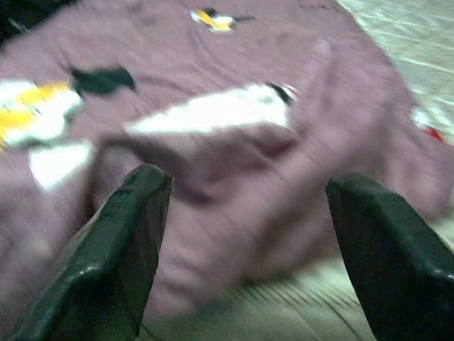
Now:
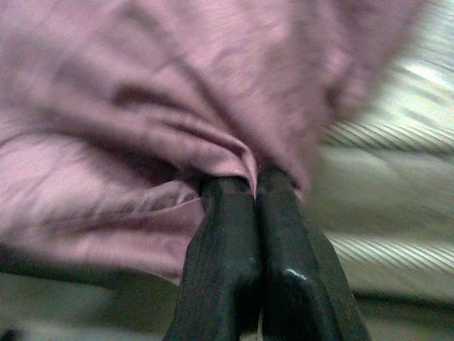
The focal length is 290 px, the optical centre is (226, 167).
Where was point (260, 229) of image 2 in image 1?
on the gripper
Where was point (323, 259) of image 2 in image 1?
on the gripper
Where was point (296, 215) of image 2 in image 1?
on the gripper
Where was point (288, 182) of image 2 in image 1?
on the gripper
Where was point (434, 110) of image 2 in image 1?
out of view
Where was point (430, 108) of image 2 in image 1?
out of view
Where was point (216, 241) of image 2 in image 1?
on the gripper
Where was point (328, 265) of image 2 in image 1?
on the gripper
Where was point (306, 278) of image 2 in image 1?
on the gripper
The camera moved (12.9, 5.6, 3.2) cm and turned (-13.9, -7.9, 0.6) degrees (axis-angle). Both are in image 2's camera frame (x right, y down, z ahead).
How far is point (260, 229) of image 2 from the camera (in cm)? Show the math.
Match in image 1: it moves with the camera, so can't triangulate
Depth ≈ 6.8 cm
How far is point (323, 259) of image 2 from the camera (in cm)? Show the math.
Match in image 1: it moves with the camera, so can't triangulate
Depth ≈ 6.3 cm
